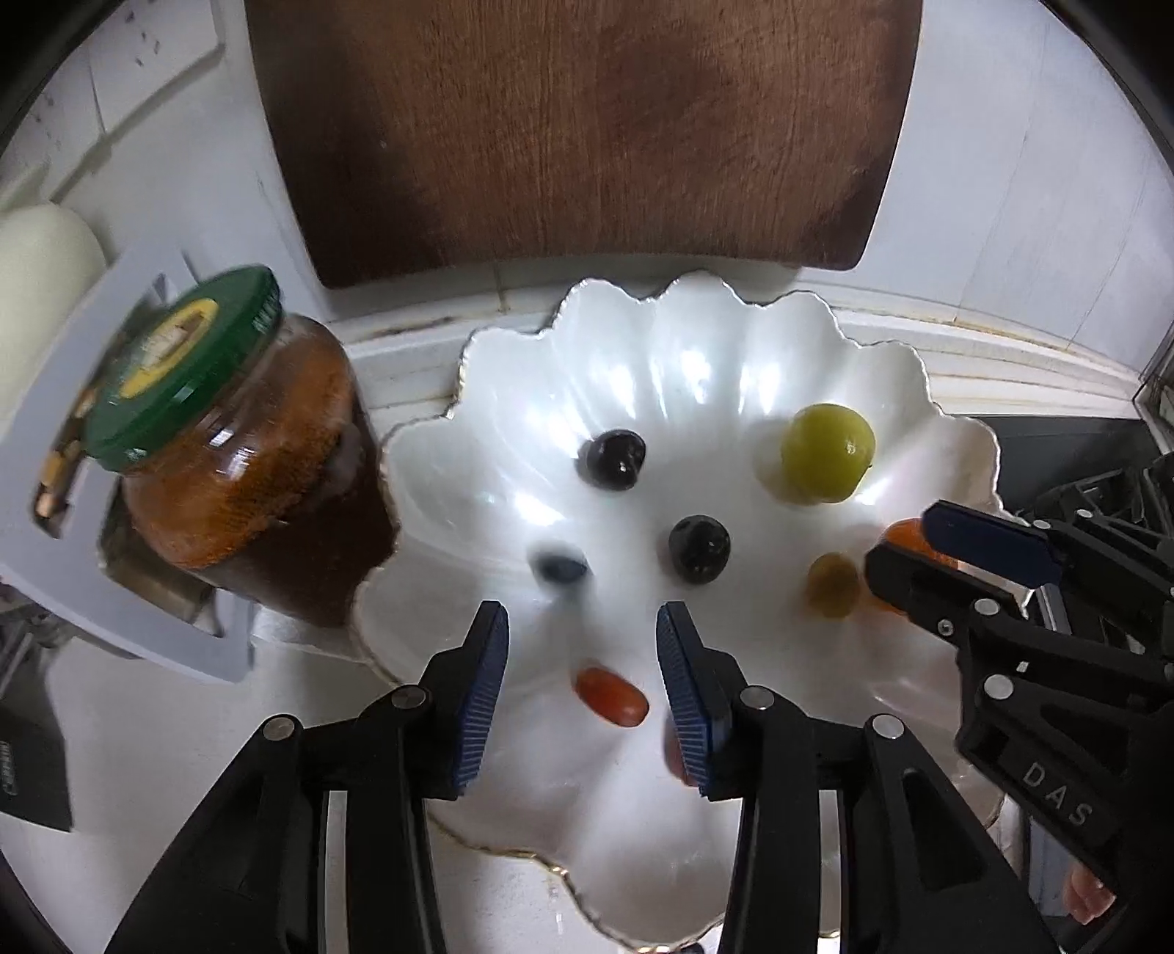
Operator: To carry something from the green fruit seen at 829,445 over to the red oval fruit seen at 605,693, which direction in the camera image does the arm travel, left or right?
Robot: Left
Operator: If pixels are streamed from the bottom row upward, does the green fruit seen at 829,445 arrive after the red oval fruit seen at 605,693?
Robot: Yes
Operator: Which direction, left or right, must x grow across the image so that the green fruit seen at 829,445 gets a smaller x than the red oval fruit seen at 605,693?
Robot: Left
